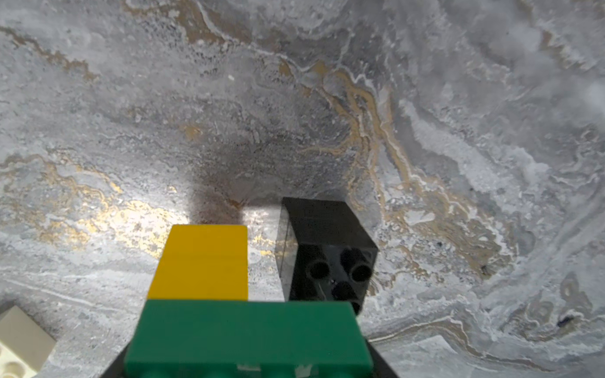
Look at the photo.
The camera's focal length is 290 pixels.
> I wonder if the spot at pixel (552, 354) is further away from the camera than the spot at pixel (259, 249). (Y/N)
Y.
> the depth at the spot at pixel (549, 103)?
6.2 in, roughly.
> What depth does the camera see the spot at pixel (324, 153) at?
It's roughly 5.6 in from the lens.
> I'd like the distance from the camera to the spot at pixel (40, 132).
Roughly 4.3 in from the viewpoint.
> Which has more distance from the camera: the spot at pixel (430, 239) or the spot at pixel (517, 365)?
The spot at pixel (517, 365).
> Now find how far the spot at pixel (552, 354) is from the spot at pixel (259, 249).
About 8.3 in.
